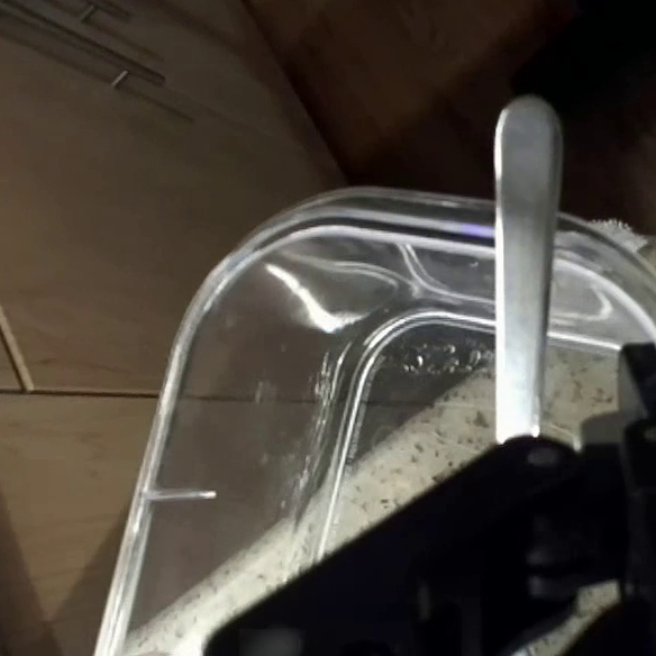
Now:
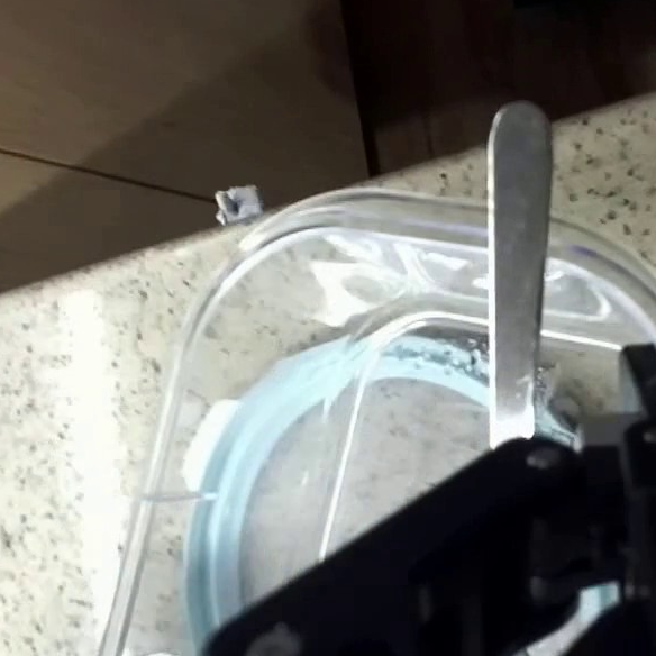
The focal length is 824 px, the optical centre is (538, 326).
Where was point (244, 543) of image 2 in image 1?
out of view
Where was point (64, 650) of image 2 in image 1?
out of view
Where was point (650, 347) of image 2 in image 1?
moved
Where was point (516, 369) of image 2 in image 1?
moved
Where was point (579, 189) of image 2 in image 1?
out of view
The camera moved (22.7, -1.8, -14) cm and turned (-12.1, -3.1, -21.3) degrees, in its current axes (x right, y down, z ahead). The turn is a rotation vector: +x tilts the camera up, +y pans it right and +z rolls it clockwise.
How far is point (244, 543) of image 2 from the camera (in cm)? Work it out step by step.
Match in image 1: out of view, so can't triangulate
Estimated depth ≈ 34.6 cm
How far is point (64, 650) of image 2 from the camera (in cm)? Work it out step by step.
Match in image 1: out of view, so can't triangulate
Estimated depth ≈ 38.2 cm
